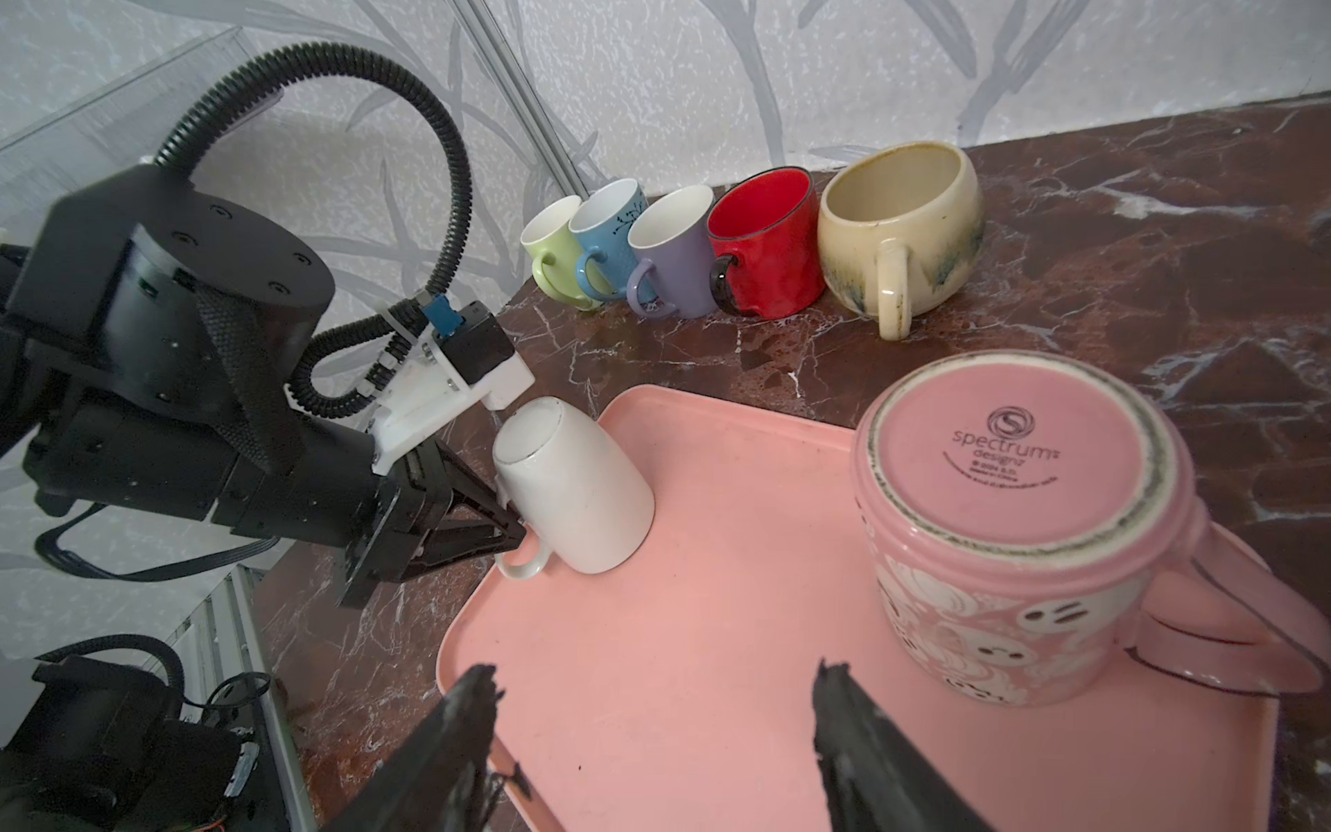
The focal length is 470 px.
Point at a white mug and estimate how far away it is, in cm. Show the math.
Position in the image: (576, 498)
Opposite edges: (568, 403), (580, 572)
Apparent span = sqrt((580 - 568)^2 + (572 - 403)^2) = 169 px
True span ≈ 11.1 cm
Distance from the camera = focal length * true span / apparent span = 470 * 11.1 / 169 = 30.9 cm
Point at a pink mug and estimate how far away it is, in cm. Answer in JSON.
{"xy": [1010, 541], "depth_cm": 12.9}
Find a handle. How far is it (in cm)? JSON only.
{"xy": [524, 569], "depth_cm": 35.2}
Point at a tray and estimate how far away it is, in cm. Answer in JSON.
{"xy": [683, 648], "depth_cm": 27.5}
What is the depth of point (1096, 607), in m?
0.128
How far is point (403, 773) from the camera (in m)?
0.066
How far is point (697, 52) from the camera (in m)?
0.554
